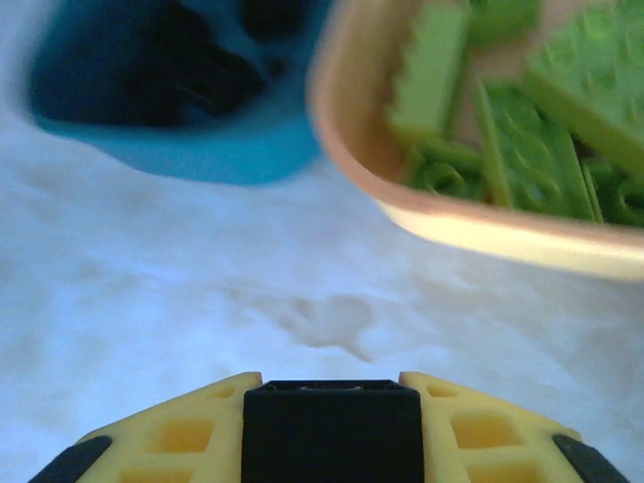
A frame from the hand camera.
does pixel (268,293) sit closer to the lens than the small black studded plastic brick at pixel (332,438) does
No
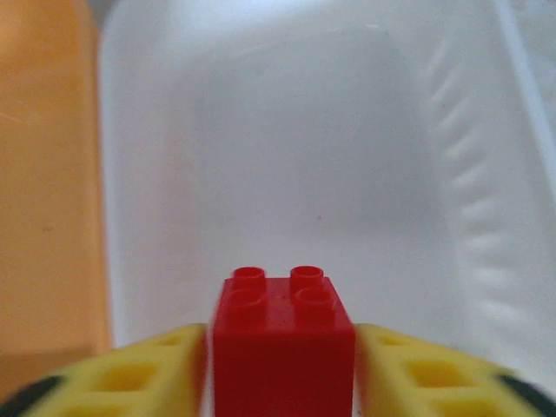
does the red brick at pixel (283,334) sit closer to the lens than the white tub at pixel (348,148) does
Yes
